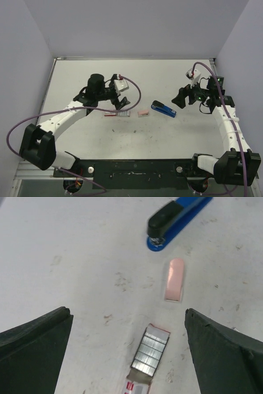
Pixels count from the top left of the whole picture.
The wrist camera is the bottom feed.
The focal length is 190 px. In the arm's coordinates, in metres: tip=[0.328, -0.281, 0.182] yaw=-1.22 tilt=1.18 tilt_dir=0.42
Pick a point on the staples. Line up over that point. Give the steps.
Staples: at (151, 351)
Going straight down, the gripper lands at: (148, 329)
Offset right in the image: about 0.003 m
Offset up in the image: about -0.032 m
Image right, in the arm's axes = (cos(yaw), sin(yaw)) = (cos(-1.22), sin(-1.22)) = (0.344, -0.939)
Image up, in the arm's axes = (-sin(yaw), cos(yaw)) = (0.939, 0.344)
Move = offset right * image right + offset up * image up = 0.003 * (0.344, -0.939) + (-0.032) * (0.939, 0.344) = (-0.029, -0.014) m
Goal = tip + move = (0.328, -0.281) + (-0.029, -0.014) = (0.299, -0.295) m
Distance to move = sqrt((-0.029)^2 + (-0.014)^2) = 0.032 m
Already lined up (within 0.02 m)? 0.032 >= 0.02, so no
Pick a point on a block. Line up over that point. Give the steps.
Block: at (174, 280)
Going straight down, the gripper lands at: (148, 329)
Offset right in the image: about 0.043 m
Offset up in the image: about 0.080 m
Image right, in the arm's axes = (cos(yaw), sin(yaw)) = (cos(-1.22), sin(-1.22)) = (0.344, -0.939)
Image up, in the arm's axes = (-sin(yaw), cos(yaw)) = (0.939, 0.344)
Move = offset right * image right + offset up * image up = 0.043 * (0.344, -0.939) + 0.080 * (0.939, 0.344) = (0.090, -0.013) m
Goal = tip + move = (0.328, -0.281) + (0.090, -0.013) = (0.418, -0.294) m
Distance to move = sqrt(0.090^2 + (-0.013)^2) = 0.091 m
Already lined up (within 0.02 m)? 0.091 >= 0.02, so no
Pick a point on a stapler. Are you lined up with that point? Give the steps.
Stapler: at (178, 213)
Going straight down, the gripper lands at: (148, 329)
Offset right in the image: about 0.053 m
Offset up in the image: about 0.172 m
Image right, in the arm's axes = (cos(yaw), sin(yaw)) = (cos(-1.22), sin(-1.22)) = (0.344, -0.939)
Image up, in the arm's axes = (-sin(yaw), cos(yaw)) = (0.939, 0.344)
Move = offset right * image right + offset up * image up = 0.053 * (0.344, -0.939) + 0.172 * (0.939, 0.344) = (0.180, 0.009) m
Goal = tip + move = (0.328, -0.281) + (0.180, 0.009) = (0.508, -0.272) m
Distance to move = sqrt(0.180^2 + 0.009^2) = 0.180 m
Lined up (within 0.02 m)? 0.180 >= 0.02, so no
